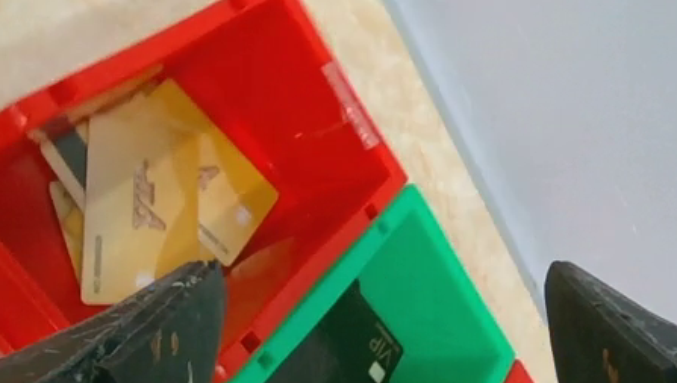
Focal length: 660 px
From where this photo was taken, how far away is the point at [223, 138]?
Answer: 35.2 cm from the camera.
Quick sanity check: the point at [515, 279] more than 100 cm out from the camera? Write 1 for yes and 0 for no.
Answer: 0
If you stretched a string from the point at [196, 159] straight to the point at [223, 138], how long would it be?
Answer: 2.1 cm
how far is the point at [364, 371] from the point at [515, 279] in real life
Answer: Roughly 18.6 cm.
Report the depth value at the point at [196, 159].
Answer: The point at [196, 159] sits about 33.8 cm away.
